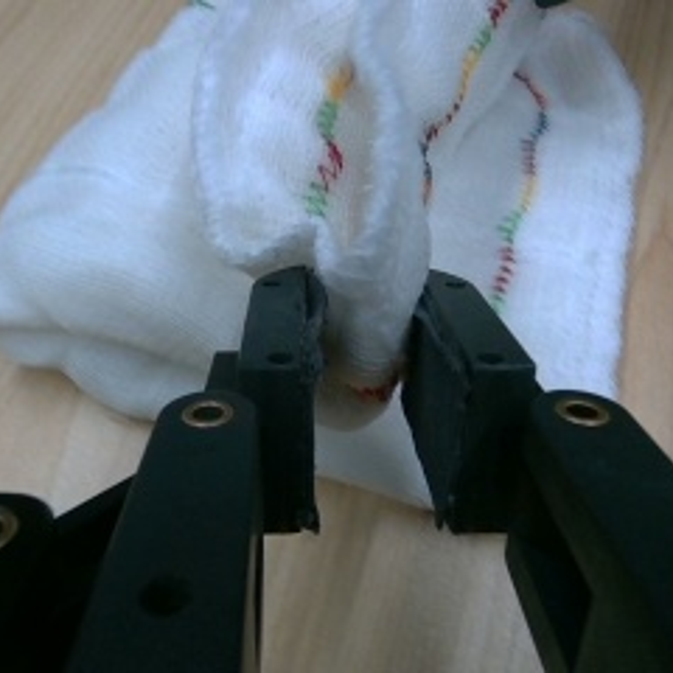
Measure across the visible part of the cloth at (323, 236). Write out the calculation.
Real span ≈ 14.2 cm
Opposite edges: (8, 204), (624, 267)
Apparent span = √((624 - 8)² + (267 - 204)²) = 619 px
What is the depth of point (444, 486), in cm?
8.4
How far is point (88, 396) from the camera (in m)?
0.141
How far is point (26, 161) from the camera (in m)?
0.176
